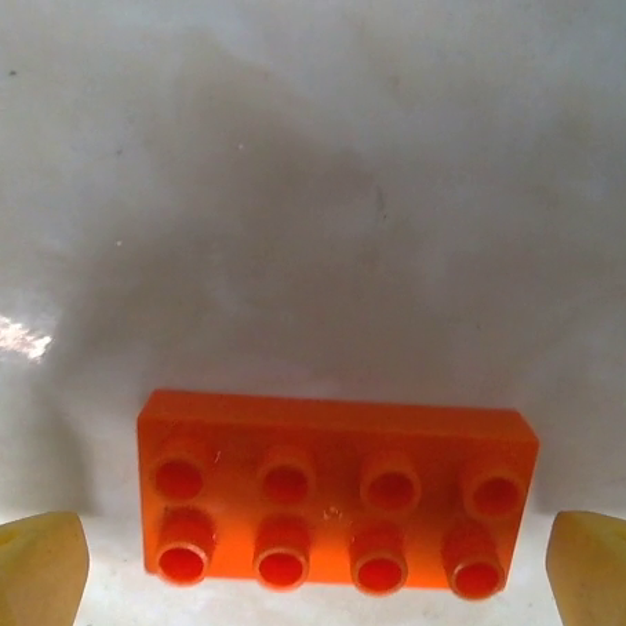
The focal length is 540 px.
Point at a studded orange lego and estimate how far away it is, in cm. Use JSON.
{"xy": [279, 492], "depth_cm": 8.4}
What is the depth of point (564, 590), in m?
0.089
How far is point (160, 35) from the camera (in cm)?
7.4
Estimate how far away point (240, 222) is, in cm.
8.2
